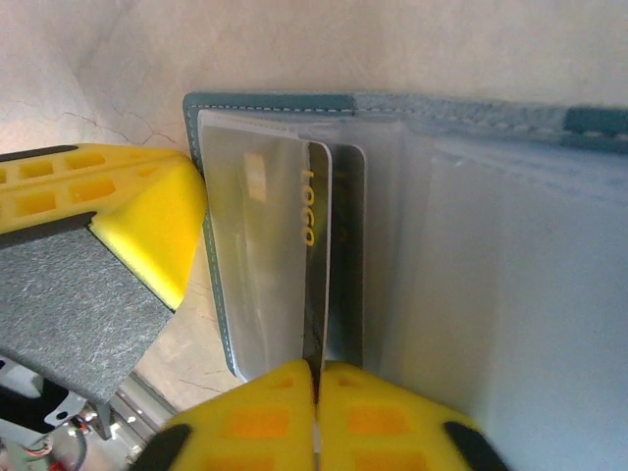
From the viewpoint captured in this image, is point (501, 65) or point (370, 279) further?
point (370, 279)

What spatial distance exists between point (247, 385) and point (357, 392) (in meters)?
0.02

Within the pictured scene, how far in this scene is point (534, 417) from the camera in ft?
0.26

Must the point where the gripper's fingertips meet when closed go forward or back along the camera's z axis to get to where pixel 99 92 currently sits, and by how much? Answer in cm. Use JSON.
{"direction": "forward", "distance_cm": 4.8}

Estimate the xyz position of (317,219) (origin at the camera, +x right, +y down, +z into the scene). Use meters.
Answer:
(0.002, -0.004, 0.089)

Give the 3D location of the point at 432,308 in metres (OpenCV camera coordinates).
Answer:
(0.027, 0.016, 0.084)

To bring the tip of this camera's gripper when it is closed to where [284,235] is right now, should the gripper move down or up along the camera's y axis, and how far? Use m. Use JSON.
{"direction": "up", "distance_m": 0.035}

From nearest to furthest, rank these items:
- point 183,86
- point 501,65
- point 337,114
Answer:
1. point 501,65
2. point 337,114
3. point 183,86

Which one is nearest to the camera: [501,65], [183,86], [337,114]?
[501,65]

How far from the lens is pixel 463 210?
0.238 feet

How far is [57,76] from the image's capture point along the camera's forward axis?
15.6cm

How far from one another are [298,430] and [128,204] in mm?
62

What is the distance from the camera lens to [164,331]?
18.4 cm

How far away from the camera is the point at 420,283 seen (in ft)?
0.28

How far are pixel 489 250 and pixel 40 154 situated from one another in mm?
120

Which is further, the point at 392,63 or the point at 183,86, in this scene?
the point at 183,86

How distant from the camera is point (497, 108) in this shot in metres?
0.07

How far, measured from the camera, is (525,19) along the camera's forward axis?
58mm

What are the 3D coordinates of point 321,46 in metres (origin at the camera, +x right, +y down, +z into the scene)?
(0.003, -0.040, 0.081)

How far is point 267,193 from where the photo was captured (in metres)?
0.10

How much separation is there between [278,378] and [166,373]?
0.482 ft

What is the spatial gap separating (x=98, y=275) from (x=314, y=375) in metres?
0.05

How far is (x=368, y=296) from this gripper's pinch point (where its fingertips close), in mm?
24

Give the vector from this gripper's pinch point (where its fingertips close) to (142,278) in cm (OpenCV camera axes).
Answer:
(-4.2, -2.5, 0.1)

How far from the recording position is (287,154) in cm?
9.4

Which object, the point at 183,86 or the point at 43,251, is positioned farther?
the point at 183,86

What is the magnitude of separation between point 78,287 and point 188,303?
75 millimetres
